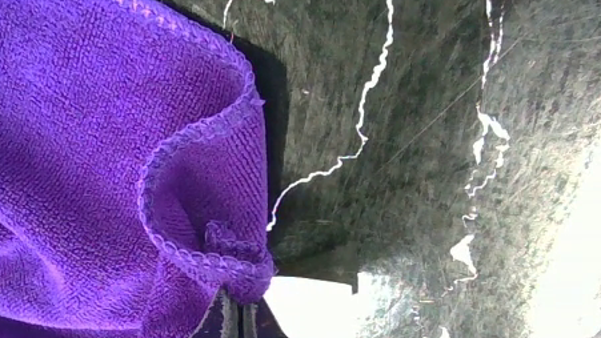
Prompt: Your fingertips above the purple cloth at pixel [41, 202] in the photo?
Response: No.

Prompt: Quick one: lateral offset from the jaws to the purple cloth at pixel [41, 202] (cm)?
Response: 5.7 centimetres to the left or so.

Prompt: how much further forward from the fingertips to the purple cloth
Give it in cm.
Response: Estimated 2.3 centimetres.

